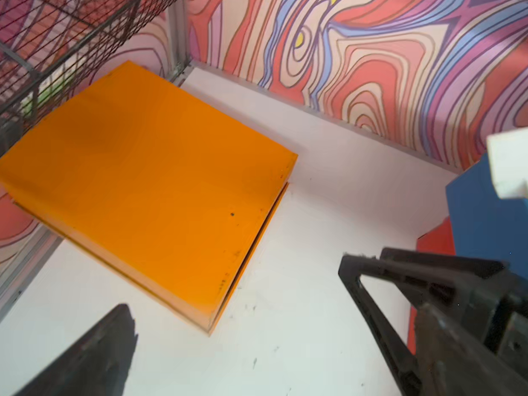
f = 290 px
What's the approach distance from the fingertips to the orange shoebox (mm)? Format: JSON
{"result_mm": 269}
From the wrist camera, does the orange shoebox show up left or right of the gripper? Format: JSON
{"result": "left"}
